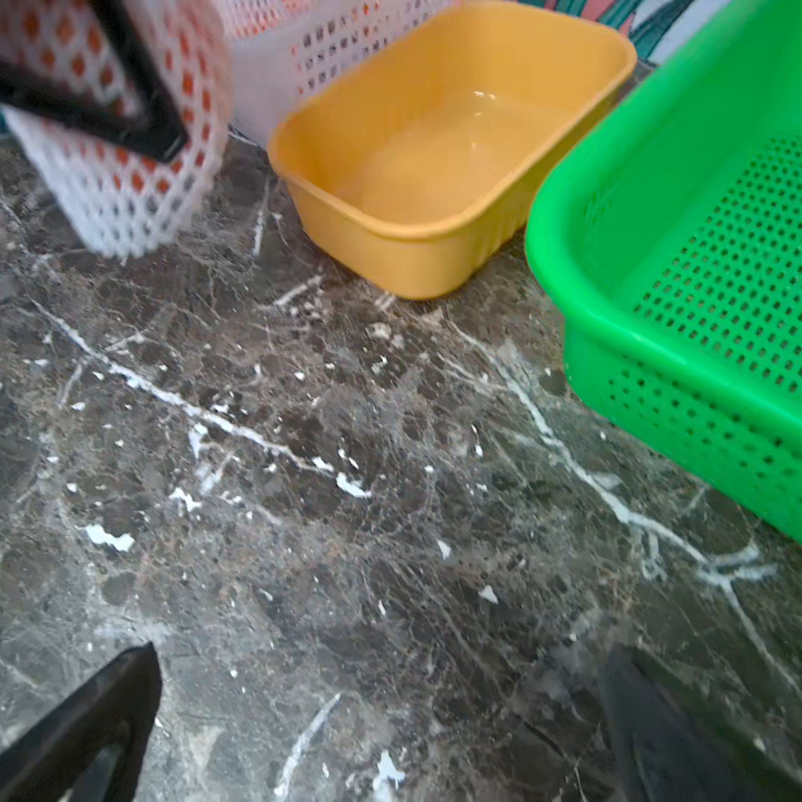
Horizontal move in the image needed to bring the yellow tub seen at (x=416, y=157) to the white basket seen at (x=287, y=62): left.
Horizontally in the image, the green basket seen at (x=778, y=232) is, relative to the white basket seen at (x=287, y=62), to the right.
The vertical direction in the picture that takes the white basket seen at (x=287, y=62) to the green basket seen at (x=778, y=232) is down.
